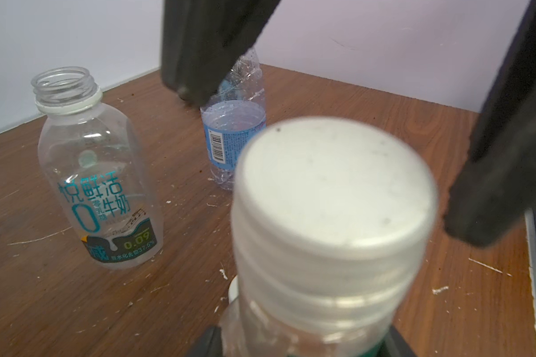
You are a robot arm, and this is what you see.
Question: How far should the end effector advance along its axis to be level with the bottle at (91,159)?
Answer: 134 millimeters.

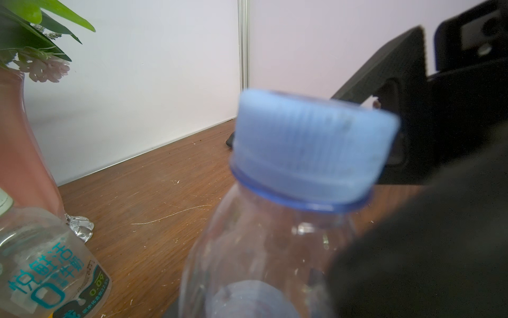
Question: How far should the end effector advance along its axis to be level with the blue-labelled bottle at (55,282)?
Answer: 46 millimeters.

